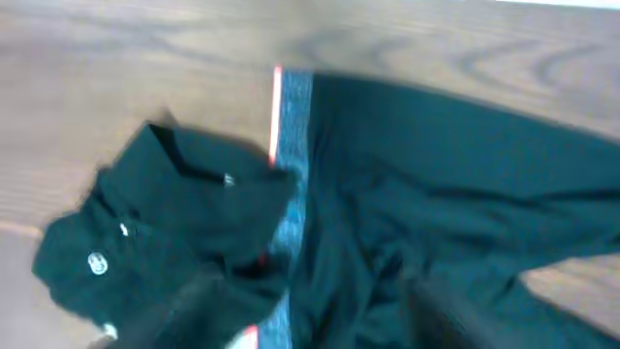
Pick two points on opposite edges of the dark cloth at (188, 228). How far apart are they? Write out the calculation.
Actual span ≈ 19.8 cm
Opposite edges: (117, 328), (246, 148)
Span in pixels = sqrt((246 - 117)^2 + (328 - 148)^2) = 221 px
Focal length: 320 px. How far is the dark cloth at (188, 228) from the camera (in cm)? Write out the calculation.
Distance = focal length * actual span / span in pixels = 320 * 19.8 / 221 = 28.7 cm
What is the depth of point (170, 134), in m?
0.333
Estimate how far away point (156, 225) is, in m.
0.285
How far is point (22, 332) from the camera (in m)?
0.320
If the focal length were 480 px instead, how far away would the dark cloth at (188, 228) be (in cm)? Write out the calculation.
Distance = focal length * actual span / span in pixels = 480 * 19.8 / 221 = 43.0 cm
